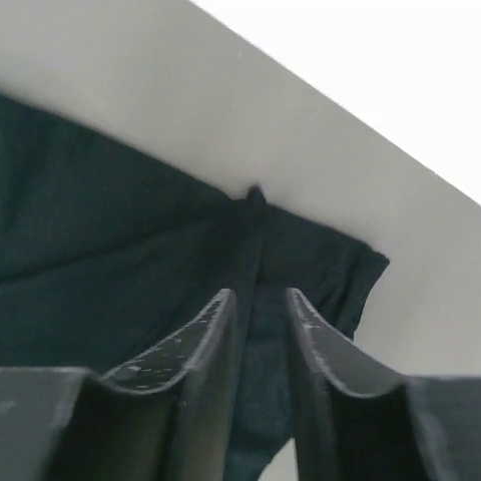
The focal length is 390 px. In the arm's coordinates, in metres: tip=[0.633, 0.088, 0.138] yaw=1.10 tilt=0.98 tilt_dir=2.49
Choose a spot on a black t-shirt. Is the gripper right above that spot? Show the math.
Black t-shirt: at (70, 221)
Spot straight below the gripper: (219, 289)
Error right in the image ≈ -0.088 m
Error up in the image ≈ 0.038 m
Image right, in the arm's axes = (cos(yaw), sin(yaw)) = (cos(1.10), sin(1.10)) = (0.454, 0.891)
Image up, in the arm's axes = (-sin(yaw), cos(yaw)) = (-0.891, 0.454)
Move = error right · image right + error up · image up = -0.088 · (0.454, 0.891) + 0.038 · (-0.891, 0.454) = (-0.074, -0.061) m
Target = tip + move = (0.633, 0.088) + (-0.074, -0.061) = (0.559, 0.027) m
Length of the move = √((-0.074)² + (-0.061)²) = 0.096 m
Lined up (within 0.02 m)? 0.096 ≥ 0.02, so no
